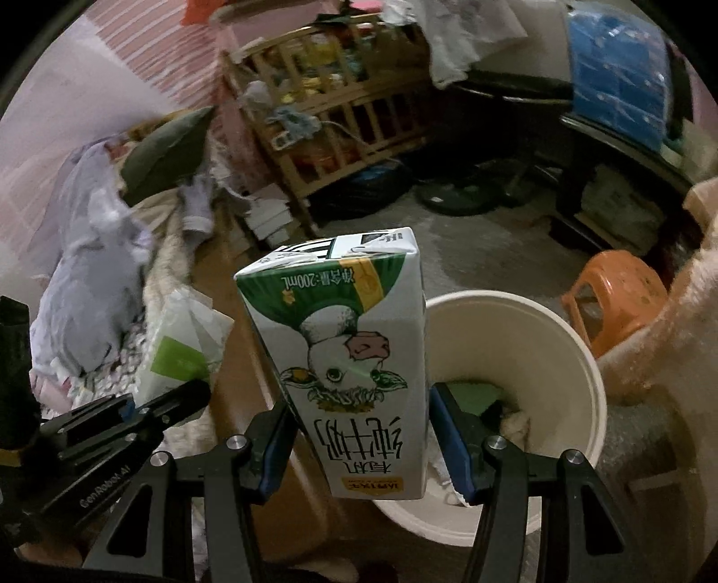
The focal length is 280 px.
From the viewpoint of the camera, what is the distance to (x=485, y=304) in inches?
11.71

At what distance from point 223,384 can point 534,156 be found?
4.208ft

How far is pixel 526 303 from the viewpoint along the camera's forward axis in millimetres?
273

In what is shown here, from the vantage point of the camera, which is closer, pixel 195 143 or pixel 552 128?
pixel 195 143

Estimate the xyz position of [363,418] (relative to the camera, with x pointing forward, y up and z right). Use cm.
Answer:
(9.0, -3.4, 0.1)

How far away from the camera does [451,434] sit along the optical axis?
8.4 cm

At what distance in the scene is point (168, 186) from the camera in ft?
1.194

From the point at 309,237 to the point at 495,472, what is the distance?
114.4cm

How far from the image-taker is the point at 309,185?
93.5 centimetres

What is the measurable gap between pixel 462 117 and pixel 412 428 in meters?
1.165

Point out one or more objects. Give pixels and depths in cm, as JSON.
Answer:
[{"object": "white bin", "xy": [579, 358], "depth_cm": 22.4}, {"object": "milk carton", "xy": [345, 358], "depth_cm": 8.0}]

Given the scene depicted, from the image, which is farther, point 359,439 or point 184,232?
point 184,232

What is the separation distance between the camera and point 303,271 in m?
0.069

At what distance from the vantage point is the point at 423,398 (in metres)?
0.084

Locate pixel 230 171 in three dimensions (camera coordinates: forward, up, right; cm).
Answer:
(67.4, 43.3, -38.6)

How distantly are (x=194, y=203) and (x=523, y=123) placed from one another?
1.127m

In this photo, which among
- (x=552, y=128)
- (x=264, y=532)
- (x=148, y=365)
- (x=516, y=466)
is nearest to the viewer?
(x=516, y=466)

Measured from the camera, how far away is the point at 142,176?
29.8 cm
